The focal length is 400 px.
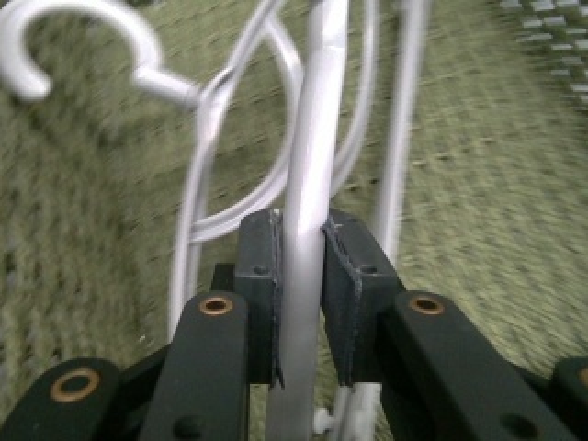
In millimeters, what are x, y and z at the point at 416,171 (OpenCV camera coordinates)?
(64, -26, 216)

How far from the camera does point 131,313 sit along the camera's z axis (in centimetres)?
18.8

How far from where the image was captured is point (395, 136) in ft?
0.723

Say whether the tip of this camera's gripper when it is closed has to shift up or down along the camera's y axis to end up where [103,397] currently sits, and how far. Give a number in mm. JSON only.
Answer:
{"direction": "down", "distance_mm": 18}

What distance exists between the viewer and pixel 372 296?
78mm

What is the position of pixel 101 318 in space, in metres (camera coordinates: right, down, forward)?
(-0.078, 0.040, 0.155)

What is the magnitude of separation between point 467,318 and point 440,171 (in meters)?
0.157

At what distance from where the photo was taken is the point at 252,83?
23.8 cm

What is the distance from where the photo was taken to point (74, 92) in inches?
8.01

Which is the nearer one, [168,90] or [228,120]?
[168,90]

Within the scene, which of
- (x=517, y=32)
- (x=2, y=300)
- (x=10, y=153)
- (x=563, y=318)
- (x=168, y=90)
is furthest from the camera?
(x=517, y=32)

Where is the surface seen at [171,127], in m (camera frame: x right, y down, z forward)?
(-0.073, -0.055, 0.231)

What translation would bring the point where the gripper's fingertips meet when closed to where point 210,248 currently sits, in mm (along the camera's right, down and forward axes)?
(-43, 8, 91)

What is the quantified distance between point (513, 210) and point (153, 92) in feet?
0.593

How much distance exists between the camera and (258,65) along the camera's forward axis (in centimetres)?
24.2

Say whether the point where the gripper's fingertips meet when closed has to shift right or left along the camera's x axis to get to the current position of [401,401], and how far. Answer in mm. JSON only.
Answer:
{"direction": "right", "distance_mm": 19}

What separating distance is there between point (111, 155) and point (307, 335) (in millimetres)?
185

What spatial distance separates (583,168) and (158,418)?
0.238 m

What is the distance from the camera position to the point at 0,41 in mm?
134

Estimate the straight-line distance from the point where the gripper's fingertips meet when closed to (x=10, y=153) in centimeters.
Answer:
9.9

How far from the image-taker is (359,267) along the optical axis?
0.081 metres

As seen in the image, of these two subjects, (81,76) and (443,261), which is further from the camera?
(81,76)

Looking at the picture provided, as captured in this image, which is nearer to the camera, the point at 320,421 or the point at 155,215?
the point at 320,421

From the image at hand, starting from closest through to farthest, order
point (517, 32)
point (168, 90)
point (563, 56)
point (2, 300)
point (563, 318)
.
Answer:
point (2, 300) < point (168, 90) < point (563, 318) < point (563, 56) < point (517, 32)

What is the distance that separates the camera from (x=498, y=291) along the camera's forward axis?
0.194m

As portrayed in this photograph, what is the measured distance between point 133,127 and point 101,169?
0.038 m

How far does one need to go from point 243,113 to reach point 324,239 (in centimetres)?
15.5
